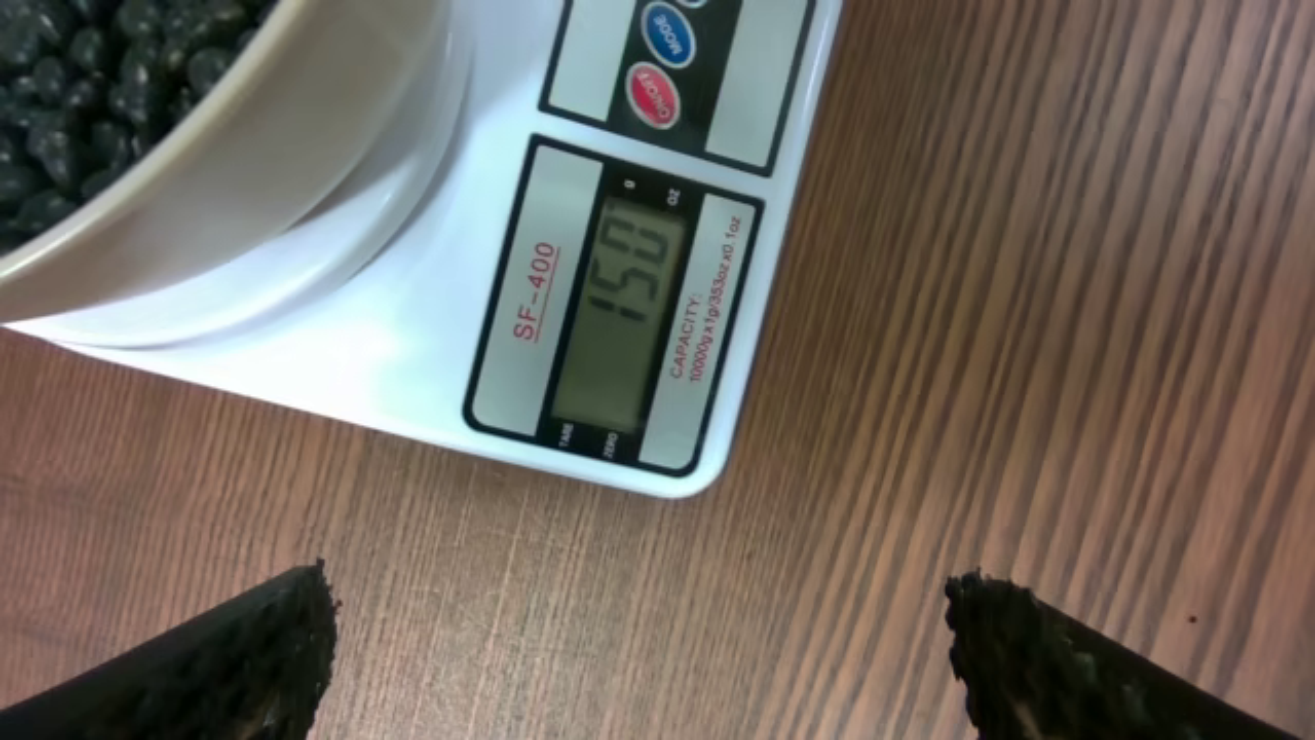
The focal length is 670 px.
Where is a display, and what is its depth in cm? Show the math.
Pixel: (637, 253)
Opposite edges: (594, 425), (648, 207)
Span in pixels = √((648 - 594)² + (425 - 207)²) = 225 px
True span ≈ 5.1 cm
Distance = focal length · true span / span in pixels = 670 · 5.1 / 225 = 15.2 cm
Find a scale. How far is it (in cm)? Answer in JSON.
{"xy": [504, 307], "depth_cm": 15.1}
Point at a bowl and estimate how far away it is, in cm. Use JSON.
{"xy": [284, 124], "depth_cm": 8.0}
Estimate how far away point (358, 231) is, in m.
0.14
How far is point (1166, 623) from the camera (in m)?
0.17
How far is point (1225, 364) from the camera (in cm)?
17.2
